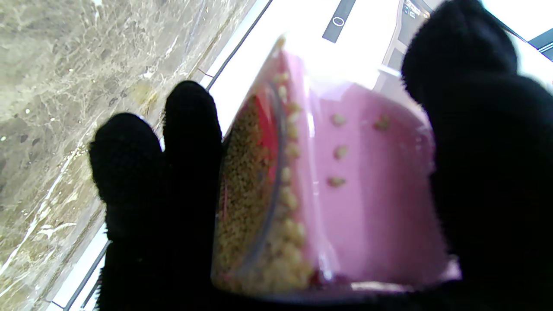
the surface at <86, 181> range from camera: 28 cm
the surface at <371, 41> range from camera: 61 cm
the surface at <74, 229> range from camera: 32 cm
